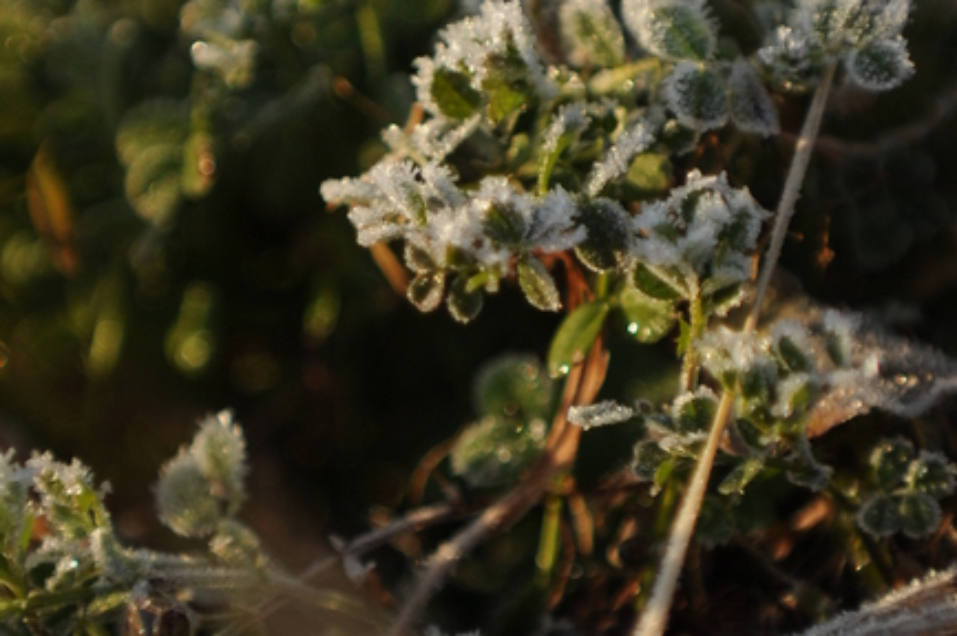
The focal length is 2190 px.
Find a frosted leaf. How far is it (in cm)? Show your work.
Pixel: (838, 29)
Endpoints: (779, 23), (907, 47)
Apparent span = √((907 − 779)² + (47 − 23)²) = 130 px
Physical span ≈ 1.5 cm
Depth = focal length × physical span / apparent span = 2190 × 1.5 / 130 = 25.3 cm
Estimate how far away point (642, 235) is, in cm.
24.6
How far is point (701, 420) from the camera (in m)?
0.25
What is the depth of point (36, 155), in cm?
33.1
